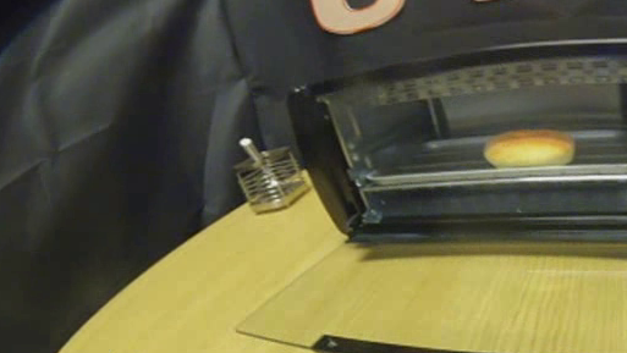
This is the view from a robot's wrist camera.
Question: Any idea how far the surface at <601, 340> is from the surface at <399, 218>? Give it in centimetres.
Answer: Just about 21.4 centimetres.

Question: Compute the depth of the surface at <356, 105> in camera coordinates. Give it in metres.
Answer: 0.359 metres from the camera.

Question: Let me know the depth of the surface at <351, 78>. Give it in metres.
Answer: It's about 0.307 metres away.

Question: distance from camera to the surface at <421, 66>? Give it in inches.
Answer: 10.6 inches from the camera.

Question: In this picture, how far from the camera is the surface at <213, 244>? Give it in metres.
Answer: 0.599 metres or so.

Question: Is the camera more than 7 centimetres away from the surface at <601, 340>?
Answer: yes

